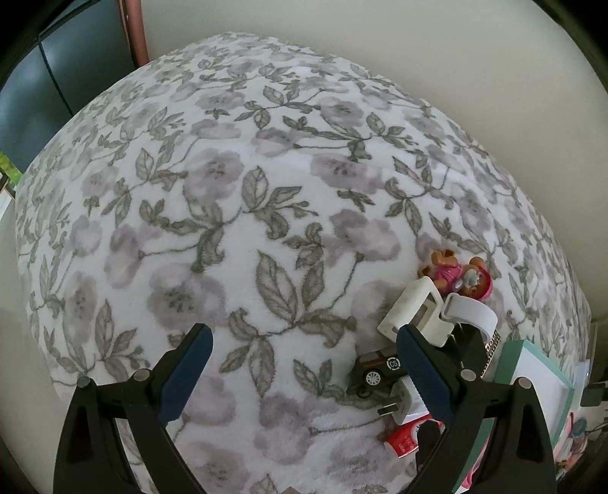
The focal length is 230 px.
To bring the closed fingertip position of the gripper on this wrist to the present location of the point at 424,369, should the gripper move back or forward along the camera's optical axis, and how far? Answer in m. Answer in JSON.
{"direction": "back", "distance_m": 0.052}

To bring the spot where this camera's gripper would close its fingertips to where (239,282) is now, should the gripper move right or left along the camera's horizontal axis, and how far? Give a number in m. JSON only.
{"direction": "left", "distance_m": 0.050}

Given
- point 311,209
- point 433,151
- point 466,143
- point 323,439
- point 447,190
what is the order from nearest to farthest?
point 323,439 → point 311,209 → point 447,190 → point 433,151 → point 466,143

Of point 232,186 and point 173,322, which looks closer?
point 173,322

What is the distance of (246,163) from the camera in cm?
21.4

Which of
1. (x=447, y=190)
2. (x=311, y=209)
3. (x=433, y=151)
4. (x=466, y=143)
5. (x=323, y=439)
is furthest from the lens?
(x=466, y=143)

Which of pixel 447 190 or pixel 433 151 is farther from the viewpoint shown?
pixel 433 151

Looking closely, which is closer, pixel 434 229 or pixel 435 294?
pixel 435 294

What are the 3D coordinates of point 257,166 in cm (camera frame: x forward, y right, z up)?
(21.4, -4.5, 9.3)

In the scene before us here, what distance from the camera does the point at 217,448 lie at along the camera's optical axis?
13.0cm

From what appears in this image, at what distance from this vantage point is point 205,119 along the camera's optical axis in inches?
9.32

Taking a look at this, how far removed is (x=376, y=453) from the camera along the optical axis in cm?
14.0

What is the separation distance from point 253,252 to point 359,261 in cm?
8.8

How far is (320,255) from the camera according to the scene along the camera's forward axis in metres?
0.192

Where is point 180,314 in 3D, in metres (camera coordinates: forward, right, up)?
(0.164, -0.097, -0.042)

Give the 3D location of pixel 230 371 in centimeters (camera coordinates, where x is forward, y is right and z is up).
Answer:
(15.5, -5.4, -8.2)

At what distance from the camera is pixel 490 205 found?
0.788 ft

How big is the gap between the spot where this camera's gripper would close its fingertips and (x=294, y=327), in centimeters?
4.4

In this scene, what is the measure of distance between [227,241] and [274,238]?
0.039 metres

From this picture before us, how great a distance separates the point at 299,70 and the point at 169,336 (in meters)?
0.417

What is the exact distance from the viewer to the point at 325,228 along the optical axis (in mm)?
200

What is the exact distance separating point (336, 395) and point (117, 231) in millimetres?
251

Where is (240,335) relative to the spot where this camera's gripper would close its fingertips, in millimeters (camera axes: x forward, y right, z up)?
(34, -47, -21)

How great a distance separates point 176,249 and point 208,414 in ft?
0.454

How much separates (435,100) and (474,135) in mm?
101

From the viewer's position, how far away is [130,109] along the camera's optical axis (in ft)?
0.800

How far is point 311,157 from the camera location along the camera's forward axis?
225mm
